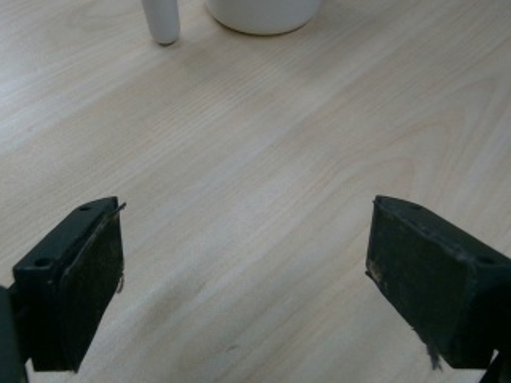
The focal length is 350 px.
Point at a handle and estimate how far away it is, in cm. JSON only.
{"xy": [163, 29], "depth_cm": 18.6}
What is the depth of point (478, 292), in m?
0.062
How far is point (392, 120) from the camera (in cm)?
16.5
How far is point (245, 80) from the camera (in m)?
0.181
